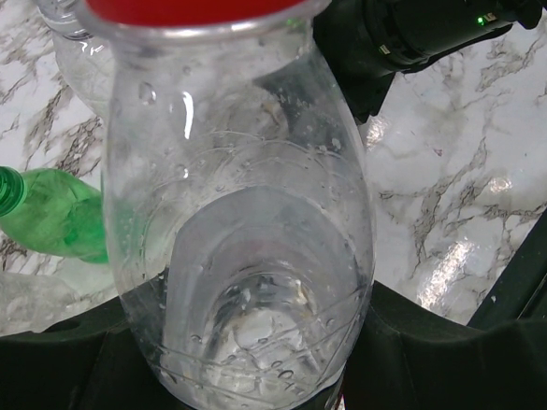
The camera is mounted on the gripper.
The camera is separated from the point at [479, 278] by 32cm.
Checking the point at [497, 2] against the point at [61, 113], the one with less depth is the point at [497, 2].
From the point at [389, 40] to the point at [61, 113] it is 35cm.
From where the picture was taken, the point at [500, 248] is about 32cm away.
Along the camera's viewing axis, the point at [389, 40] is 22cm out.
The camera is separated from the point at [58, 81] by 41cm.
The point at [397, 109] is at a depth of 37cm.
